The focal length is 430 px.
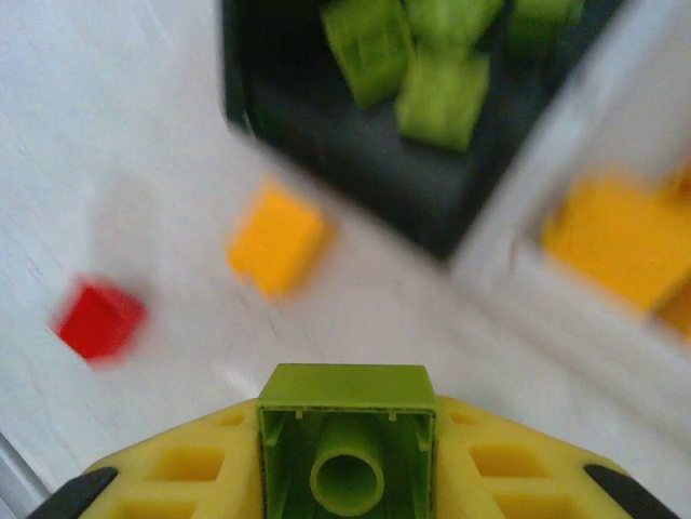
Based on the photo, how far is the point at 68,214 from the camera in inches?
9.61

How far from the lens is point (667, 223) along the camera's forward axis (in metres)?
0.13

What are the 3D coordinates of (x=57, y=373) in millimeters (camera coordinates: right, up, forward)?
(-158, -63, 234)

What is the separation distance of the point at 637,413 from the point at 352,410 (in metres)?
0.15

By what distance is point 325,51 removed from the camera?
0.21 meters

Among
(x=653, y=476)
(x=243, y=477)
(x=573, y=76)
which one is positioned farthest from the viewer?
(x=653, y=476)

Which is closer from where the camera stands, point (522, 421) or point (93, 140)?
point (522, 421)

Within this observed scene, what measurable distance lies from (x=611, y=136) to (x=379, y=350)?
0.14 meters

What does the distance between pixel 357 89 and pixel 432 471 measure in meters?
0.17

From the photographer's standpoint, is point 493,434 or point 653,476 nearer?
point 493,434

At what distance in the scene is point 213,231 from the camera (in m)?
0.22

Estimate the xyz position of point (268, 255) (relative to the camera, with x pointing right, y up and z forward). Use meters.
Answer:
(-0.030, 0.002, 0.179)

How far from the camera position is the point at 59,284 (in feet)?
0.79

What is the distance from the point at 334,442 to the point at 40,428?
9.31 inches

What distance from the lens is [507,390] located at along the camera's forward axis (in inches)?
7.09

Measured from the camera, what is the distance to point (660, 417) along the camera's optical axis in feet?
0.55

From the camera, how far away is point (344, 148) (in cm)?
16.3
